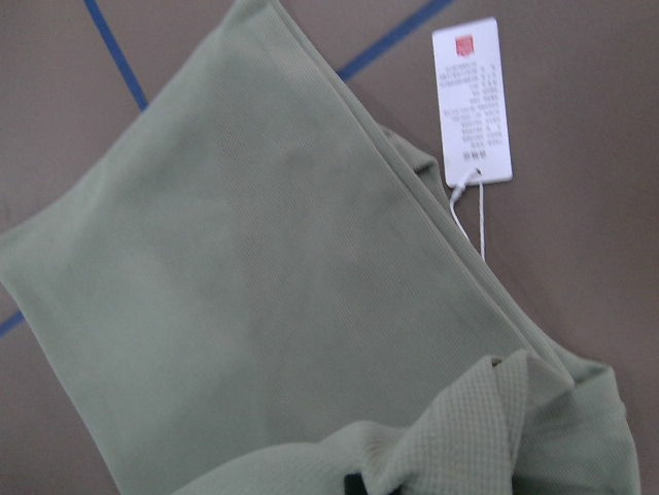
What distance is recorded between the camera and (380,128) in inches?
12.53

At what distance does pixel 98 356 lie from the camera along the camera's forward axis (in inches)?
15.30

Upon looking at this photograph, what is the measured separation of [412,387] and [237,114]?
0.738 feet

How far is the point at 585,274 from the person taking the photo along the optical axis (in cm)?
28.4

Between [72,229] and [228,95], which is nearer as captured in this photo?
[228,95]

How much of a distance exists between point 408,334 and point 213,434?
0.168 m

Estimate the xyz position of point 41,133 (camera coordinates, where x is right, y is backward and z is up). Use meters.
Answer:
(-0.255, -0.419, 0.099)

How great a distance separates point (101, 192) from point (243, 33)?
0.170 metres

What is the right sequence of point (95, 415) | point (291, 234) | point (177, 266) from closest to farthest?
point (291, 234)
point (177, 266)
point (95, 415)

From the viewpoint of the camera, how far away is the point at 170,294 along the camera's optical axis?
366 millimetres

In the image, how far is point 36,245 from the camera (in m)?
0.406

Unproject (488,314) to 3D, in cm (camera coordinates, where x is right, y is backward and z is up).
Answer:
(9.8, -29.7, -4.2)

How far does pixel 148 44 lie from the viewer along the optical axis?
0.386m

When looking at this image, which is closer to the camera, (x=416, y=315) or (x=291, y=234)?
(x=416, y=315)

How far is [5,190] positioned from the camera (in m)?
0.431

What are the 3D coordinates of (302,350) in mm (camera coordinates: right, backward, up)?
(-20, -337, -74)

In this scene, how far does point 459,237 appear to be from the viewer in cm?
30.2

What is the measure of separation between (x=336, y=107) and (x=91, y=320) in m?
0.262

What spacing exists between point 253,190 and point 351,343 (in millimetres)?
131

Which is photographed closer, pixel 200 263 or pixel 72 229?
pixel 200 263

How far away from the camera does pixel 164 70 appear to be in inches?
15.02

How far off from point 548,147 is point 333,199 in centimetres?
13.9

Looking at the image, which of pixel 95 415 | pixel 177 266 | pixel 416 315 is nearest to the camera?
pixel 416 315
